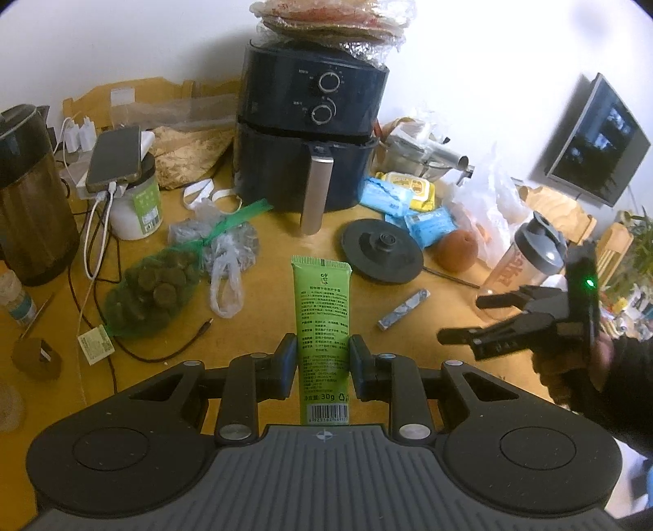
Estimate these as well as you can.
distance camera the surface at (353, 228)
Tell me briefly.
It's roughly 530 mm from the lens.
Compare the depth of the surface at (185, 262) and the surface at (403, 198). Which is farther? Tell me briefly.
Probably the surface at (403, 198).
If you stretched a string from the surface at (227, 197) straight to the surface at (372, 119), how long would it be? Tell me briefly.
About 302 mm, straight-line.
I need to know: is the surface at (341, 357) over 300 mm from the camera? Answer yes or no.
No
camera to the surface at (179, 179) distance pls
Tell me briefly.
Looks like 540 mm.
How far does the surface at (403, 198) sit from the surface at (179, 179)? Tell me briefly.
Roughly 458 mm.
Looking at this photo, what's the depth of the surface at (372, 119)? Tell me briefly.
The depth is 482 mm.
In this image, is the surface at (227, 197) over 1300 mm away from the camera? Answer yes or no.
No
